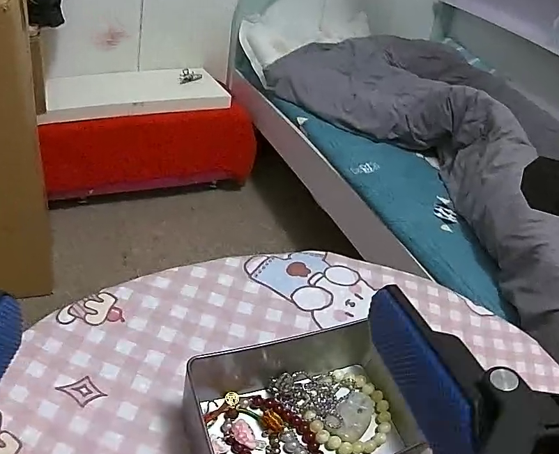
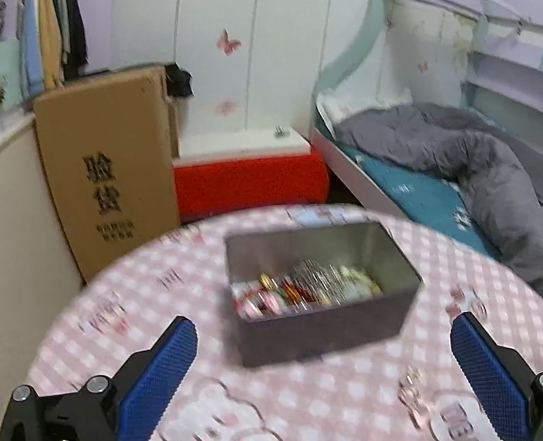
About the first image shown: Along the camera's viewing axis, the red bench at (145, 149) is 1.353 m out.
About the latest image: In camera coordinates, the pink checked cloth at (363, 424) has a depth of 0.185 m.
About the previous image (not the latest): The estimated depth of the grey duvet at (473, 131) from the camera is 1.077 m.
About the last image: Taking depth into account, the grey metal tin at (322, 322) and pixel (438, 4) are 2.113 m apart.
